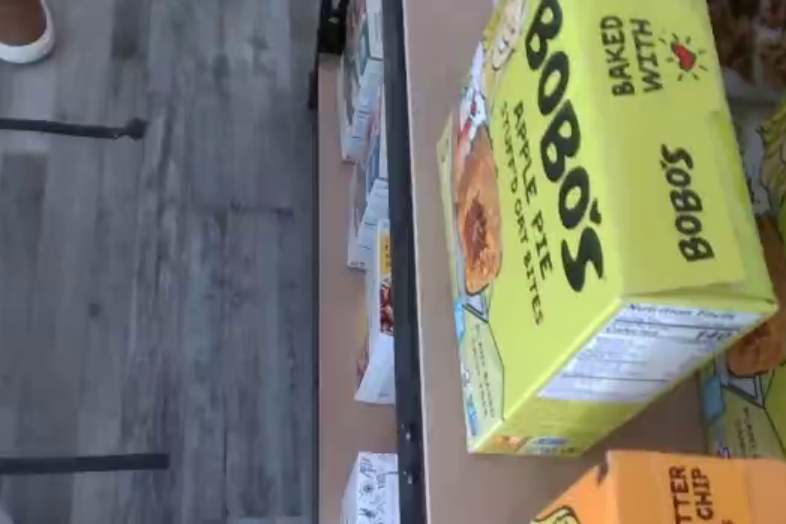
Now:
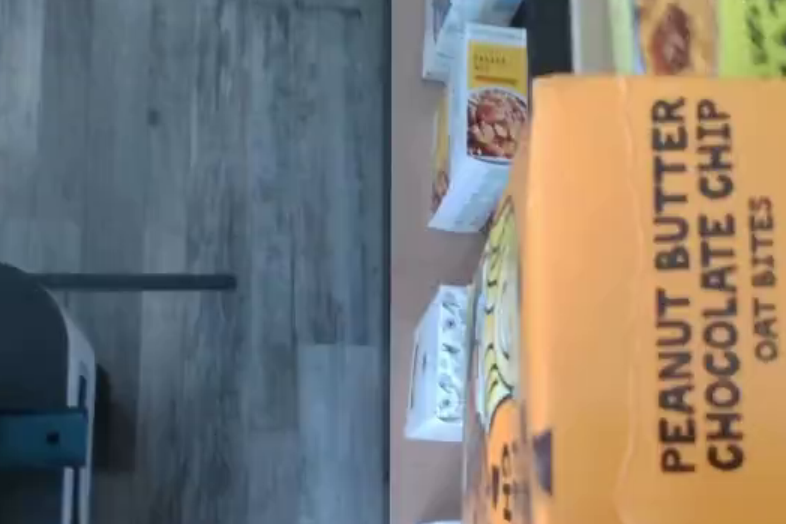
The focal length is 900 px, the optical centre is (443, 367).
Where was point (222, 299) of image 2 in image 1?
[154, 477]
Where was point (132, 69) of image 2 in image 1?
[76, 267]
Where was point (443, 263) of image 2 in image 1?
[368, 433]
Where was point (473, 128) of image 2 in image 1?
[386, 308]
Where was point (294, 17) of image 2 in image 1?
[231, 217]
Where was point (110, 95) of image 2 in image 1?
[53, 290]
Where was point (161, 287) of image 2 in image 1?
[94, 468]
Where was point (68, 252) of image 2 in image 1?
[3, 438]
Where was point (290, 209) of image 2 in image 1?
[223, 389]
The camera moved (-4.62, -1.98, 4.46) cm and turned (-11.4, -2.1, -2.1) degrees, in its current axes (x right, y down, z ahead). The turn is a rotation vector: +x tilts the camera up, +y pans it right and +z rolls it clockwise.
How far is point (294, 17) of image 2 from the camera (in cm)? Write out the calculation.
Same point in image 1: (231, 217)
Lens distortion: small
With the camera's turn undone = (231, 217) rotated by (11.4, 2.1, 2.1) degrees = (264, 18)
Parallax in x = 264 - 294 = -30 px
Pixels from centre = 264 - 443 = -179 px
Depth = (focal length * move right - pixels from centre * move ahead) / parallax = (900 * (-4.62) - (-179) * 4.46) / (-30) = (-4158 - (-798.34)) / (-30) = -3359.66 / (-30) = 112.0 cm
